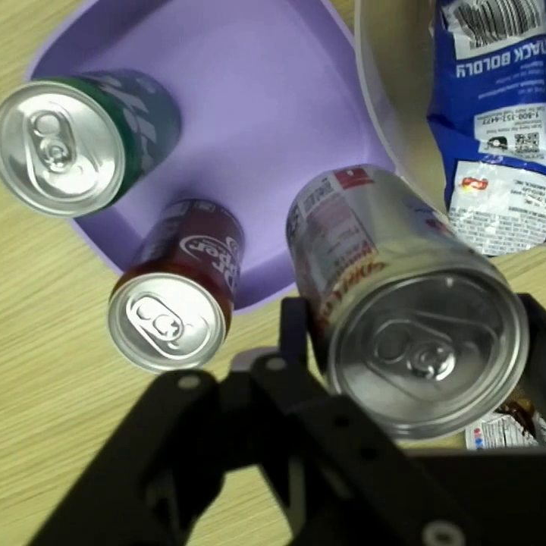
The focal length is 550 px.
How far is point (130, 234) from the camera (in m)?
0.34
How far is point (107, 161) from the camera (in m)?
0.22
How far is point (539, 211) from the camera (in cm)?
24.1
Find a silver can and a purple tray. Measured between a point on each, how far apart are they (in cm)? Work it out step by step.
Silver can: at (83, 127), depth ≈ 21.7 cm
Purple tray: at (248, 58), depth ≈ 30.8 cm
Offset across the image ≈ 8.3 cm
Depth offset = 30.8 − 21.7 = 9.1 cm
Distance = √(offset across the image² + depth offset²) = √(8.3² + 9.1²) = 12.3 cm
